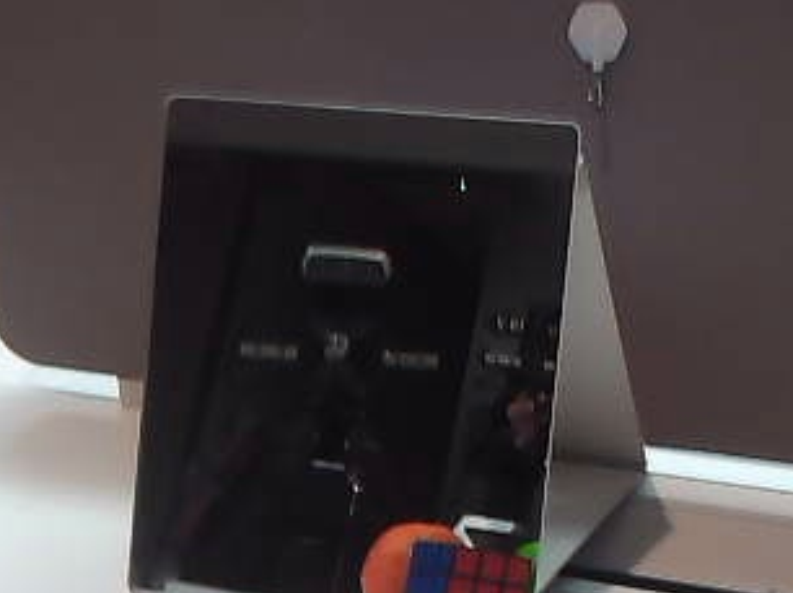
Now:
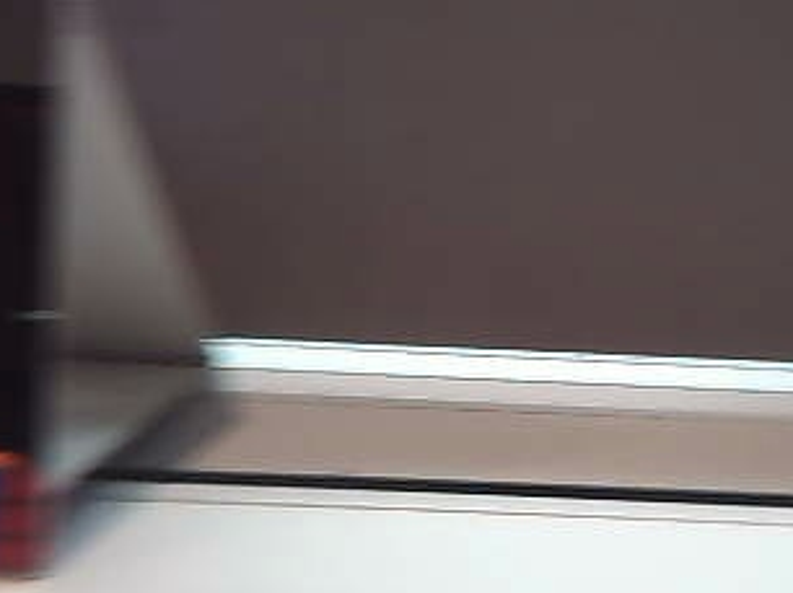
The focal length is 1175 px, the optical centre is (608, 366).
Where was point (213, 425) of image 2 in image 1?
[645, 531]
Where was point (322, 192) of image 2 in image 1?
[762, 320]
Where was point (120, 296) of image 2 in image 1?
[581, 407]
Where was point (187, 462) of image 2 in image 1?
[627, 565]
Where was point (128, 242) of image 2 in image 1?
[598, 362]
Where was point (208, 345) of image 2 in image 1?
[640, 452]
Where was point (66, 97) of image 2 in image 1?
[581, 243]
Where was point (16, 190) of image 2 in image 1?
[537, 324]
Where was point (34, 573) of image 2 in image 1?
out of view
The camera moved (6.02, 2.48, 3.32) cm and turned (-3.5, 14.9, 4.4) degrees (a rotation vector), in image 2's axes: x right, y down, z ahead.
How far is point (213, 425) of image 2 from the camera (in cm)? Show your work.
Same point in image 1: (645, 531)
Lens distortion: small
Corrected for the turn = (645, 531) rotated by (3.5, -14.9, -4.4) degrees = (346, 470)
Shift in x = 346 - 213 = 133 px
Pixels from centre = 346 - 608 = -262 px
Depth = (focal length * move right - pixels from centre * move ahead) / shift = (1175 * 6.02 - (-262) * 3.32) / 133 = (7073.5 - (-869.84)) / 133 = 7943.34 / 133 = 59.7 cm
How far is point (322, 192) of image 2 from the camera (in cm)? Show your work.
Same point in image 1: (762, 320)
Lens distortion: small
Corrected for the turn = (762, 320) rotated by (3.5, -14.9, -4.4) degrees = (448, 248)
Shift in x = 448 - 322 = 126 px
Pixels from centre = 448 - 608 = -160 px
Depth = (focal length * move right - pixels from centre * move ahead) / shift = (1175 * 6.02 - (-160) * 3.32) / 126 = (7073.5 - (-531.2)) / 126 = 7604.7 / 126 = 60.4 cm
